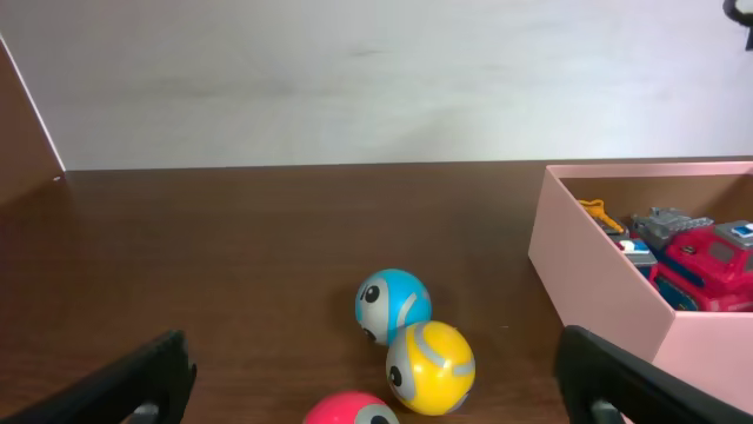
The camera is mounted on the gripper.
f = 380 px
range to the blue ball near (393, 302) from gripper tips (inches): 7
range to the red ball near (348, 406) from gripper tips (inches): 5
range to the red toy truck from gripper tips (inches): 13
range to the yellow ball near (430, 357) from gripper tips (inches): 6
